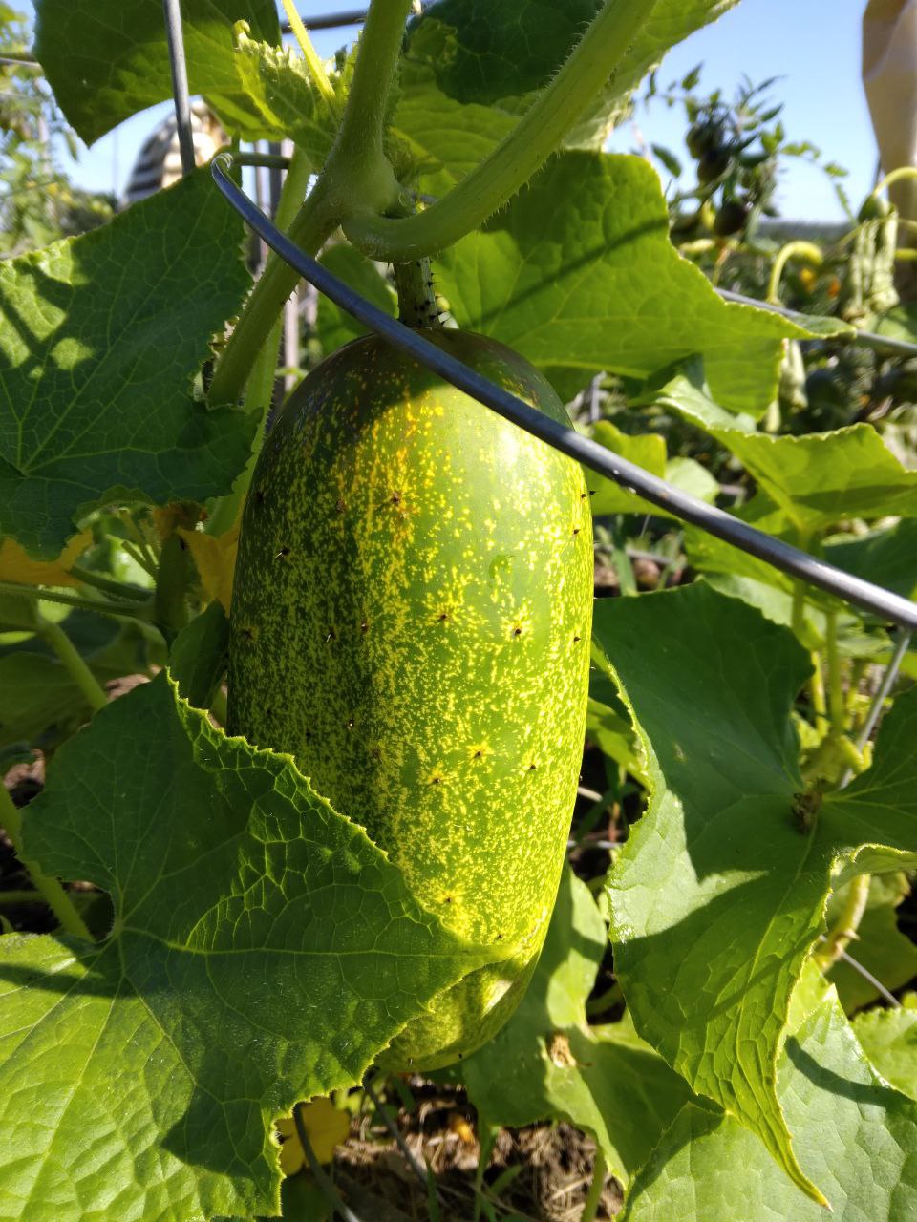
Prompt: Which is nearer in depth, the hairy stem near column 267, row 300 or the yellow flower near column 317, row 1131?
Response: The hairy stem is closest.

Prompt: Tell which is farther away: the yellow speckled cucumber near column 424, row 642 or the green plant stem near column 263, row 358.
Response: Farther: the green plant stem

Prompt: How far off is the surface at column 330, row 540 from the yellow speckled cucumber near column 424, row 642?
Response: 0.027 m or so.

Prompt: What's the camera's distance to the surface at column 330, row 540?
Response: I'd estimate 0.258 m.

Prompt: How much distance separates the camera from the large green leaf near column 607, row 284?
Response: I'd estimate 0.324 m.

